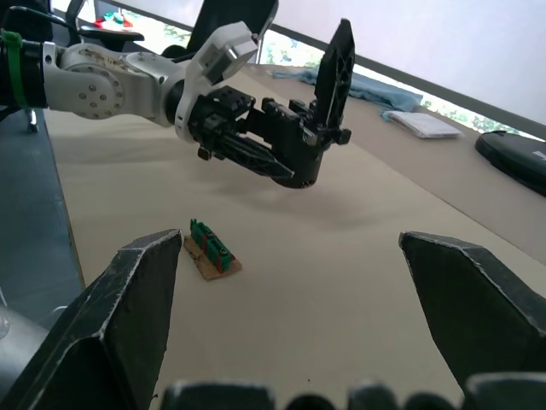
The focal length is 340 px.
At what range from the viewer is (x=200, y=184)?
337 millimetres

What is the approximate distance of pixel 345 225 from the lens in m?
0.327

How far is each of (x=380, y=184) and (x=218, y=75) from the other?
0.781 feet

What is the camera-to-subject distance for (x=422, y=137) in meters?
0.611

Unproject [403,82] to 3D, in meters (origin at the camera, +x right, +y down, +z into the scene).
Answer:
(0.383, -0.359, 1.001)

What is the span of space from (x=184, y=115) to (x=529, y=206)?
1.496 feet

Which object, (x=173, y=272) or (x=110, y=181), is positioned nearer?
(x=173, y=272)

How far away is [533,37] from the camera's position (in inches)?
30.56

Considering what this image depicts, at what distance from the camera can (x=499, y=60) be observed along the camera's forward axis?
32.54 inches

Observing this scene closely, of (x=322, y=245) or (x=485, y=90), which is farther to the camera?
(x=485, y=90)

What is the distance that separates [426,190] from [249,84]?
426mm

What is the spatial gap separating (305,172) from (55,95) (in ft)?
0.773

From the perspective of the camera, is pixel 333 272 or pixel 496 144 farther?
pixel 496 144

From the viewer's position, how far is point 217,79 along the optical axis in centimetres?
29.6

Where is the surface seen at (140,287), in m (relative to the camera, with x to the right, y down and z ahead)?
(-0.028, 0.017, 0.069)

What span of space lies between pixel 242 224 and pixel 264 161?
5.8 centimetres

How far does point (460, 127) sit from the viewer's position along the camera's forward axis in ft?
2.377

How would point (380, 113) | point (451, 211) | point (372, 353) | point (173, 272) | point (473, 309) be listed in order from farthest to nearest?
point (380, 113), point (451, 211), point (372, 353), point (173, 272), point (473, 309)

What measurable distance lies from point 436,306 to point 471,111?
0.954m

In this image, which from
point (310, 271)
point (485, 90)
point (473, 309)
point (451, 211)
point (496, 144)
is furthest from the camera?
point (485, 90)

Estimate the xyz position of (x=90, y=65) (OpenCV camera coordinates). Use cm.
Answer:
(-16.5, -12.2, 29.4)

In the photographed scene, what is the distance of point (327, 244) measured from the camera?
295mm

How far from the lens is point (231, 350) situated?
7.70 inches
